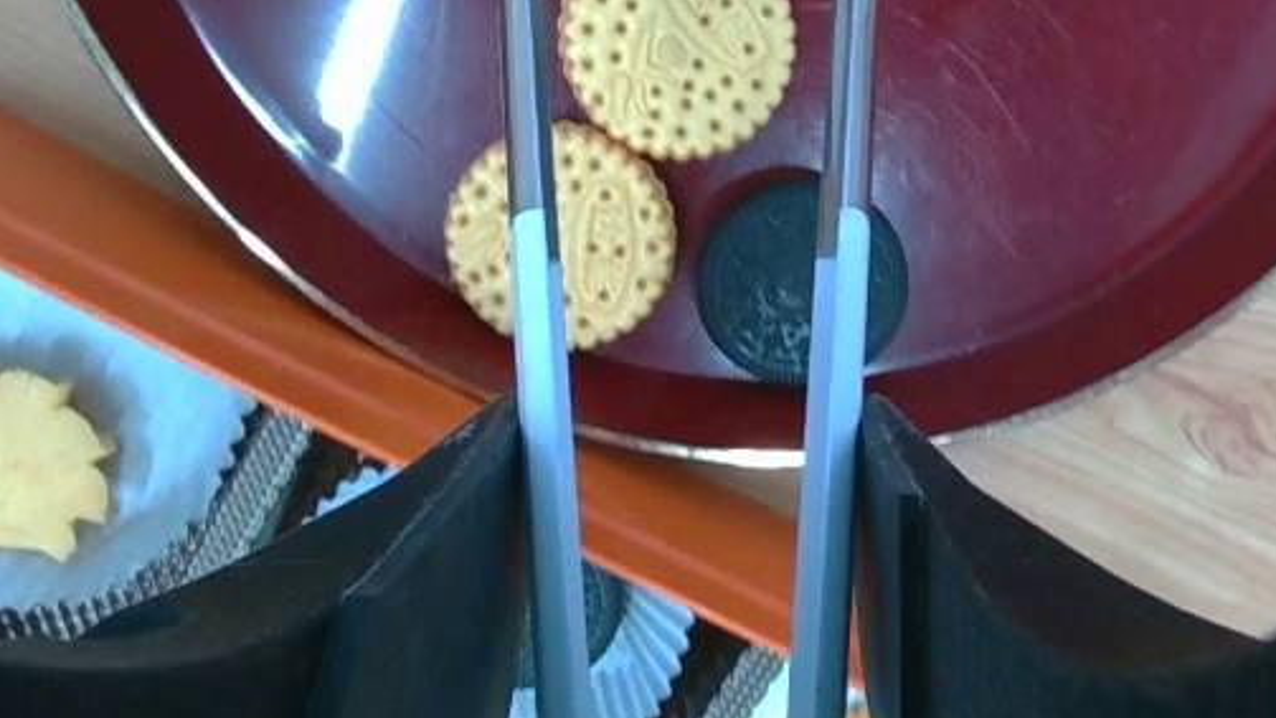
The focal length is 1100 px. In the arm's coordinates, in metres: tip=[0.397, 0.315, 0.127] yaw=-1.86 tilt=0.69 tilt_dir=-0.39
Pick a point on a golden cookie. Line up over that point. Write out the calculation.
Golden cookie: at (678, 13)
Where the gripper would land: (675, 287)
Offset right in the image: about 0.001 m
Offset up in the image: about 0.058 m
Image right, in the arm's axes = (cos(yaw), sin(yaw)) = (cos(-1.86), sin(-1.86)) = (-0.285, -0.958)
Image up, in the arm's axes = (-sin(yaw), cos(yaw)) = (0.958, -0.285)
Move = offset right * image right + offset up * image up = 0.001 * (-0.285, -0.958) + 0.058 * (0.958, -0.285) = (0.055, -0.017) m
Target = tip + move = (0.397, 0.315) + (0.055, -0.017) = (0.452, 0.298) m
Length of the move = sqrt(0.055^2 + (-0.017)^2) = 0.058 m
Lined up before the move (within 0.02 m)? 0.058 >= 0.02, so no
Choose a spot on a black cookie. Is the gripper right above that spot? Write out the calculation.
Black cookie: at (759, 249)
Where the gripper would land: (675, 287)
Offset right in the image: about 0.017 m
Offset up in the image: about 0.009 m
Image right, in the arm's axes = (cos(yaw), sin(yaw)) = (cos(-1.86), sin(-1.86)) = (-0.285, -0.958)
Image up, in the arm's axes = (-sin(yaw), cos(yaw)) = (0.958, -0.285)
Move = offset right * image right + offset up * image up = 0.017 * (-0.285, -0.958) + 0.009 * (0.958, -0.285) = (0.004, -0.019) m
Target = tip + move = (0.397, 0.315) + (0.004, -0.019) = (0.401, 0.296) m
Length of the move = sqrt(0.004^2 + (-0.019)^2) = 0.019 m
Lined up (within 0.02 m)? 0.019 < 0.02, so yes
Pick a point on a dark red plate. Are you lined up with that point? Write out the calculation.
Dark red plate: at (1147, 84)
Where the gripper would land: (675, 287)
Offset right in the image: about 0.106 m
Offset up in the image: about 0.044 m
Image right, in the arm's axes = (cos(yaw), sin(yaw)) = (cos(-1.86), sin(-1.86)) = (-0.285, -0.958)
Image up, in the arm's axes = (-sin(yaw), cos(yaw)) = (0.958, -0.285)
Move = offset right * image right + offset up * image up = 0.106 * (-0.285, -0.958) + 0.044 * (0.958, -0.285) = (0.012, -0.114) m
Target = tip + move = (0.397, 0.315) + (0.012, -0.114) = (0.409, 0.201) m
Length of the move = sqrt(0.012^2 + (-0.114)^2) = 0.115 m
Lined up (within 0.02 m)? 0.115 >= 0.02, so no
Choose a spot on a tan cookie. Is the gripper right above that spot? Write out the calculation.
Tan cookie: at (6, 447)
Where the gripper would land: (675, 287)
Offset right in the image: about -0.140 m
Offset up in the image: about -0.030 m
Image right, in the arm's axes = (cos(yaw), sin(yaw)) = (cos(-1.86), sin(-1.86)) = (-0.285, -0.958)
Image up, in the arm's axes = (-sin(yaw), cos(yaw)) = (0.958, -0.285)
Move = offset right * image right + offset up * image up = -0.140 * (-0.285, -0.958) + (-0.030) * (0.958, -0.285) = (0.011, 0.143) m
Target = tip + move = (0.397, 0.315) + (0.011, 0.143) = (0.408, 0.458) m
Length of the move = sqrt(0.011^2 + 0.143^2) = 0.143 m
Lined up (within 0.02 m)? 0.143 >= 0.02, so no
